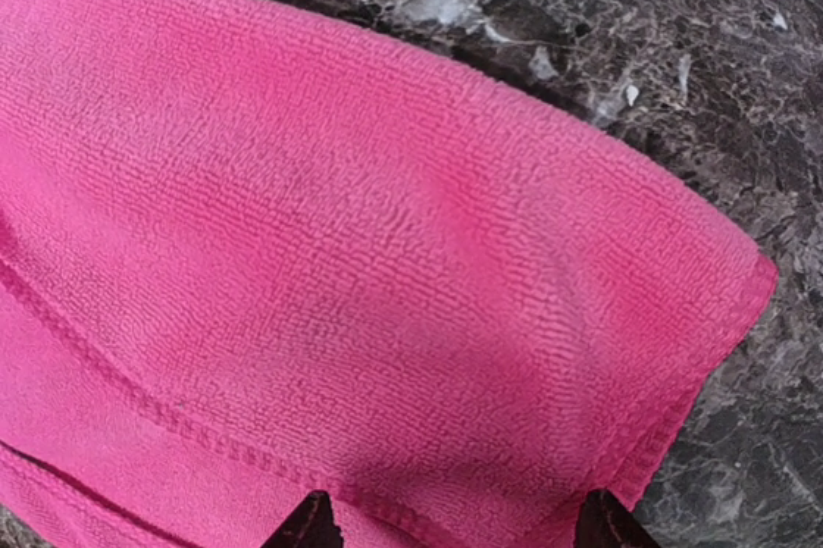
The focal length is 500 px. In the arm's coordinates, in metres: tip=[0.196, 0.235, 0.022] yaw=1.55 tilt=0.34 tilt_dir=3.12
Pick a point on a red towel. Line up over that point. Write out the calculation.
Red towel: at (312, 259)
Going straight down, the gripper lands at: (458, 501)
Error right in the image ≈ -0.026 m
Error up in the image ≈ 0.053 m
Image right, in the arm's axes = (cos(yaw), sin(yaw)) = (cos(1.55), sin(1.55)) = (0.021, 1.000)
Image up, in the arm's axes = (-sin(yaw), cos(yaw)) = (-1.000, 0.021)
Move = error right × image right + error up × image up = -0.026 × (0.021, 1.000) + 0.053 × (-1.000, 0.021) = (-0.054, -0.025) m
Goal = tip + move = (0.196, 0.235) + (-0.054, -0.025) = (0.142, 0.210) m
Length of the move = √((-0.054)² + (-0.025)²) = 0.060 m
Lined up already (within 0.02 m)? 0.060 ≥ 0.02, so no
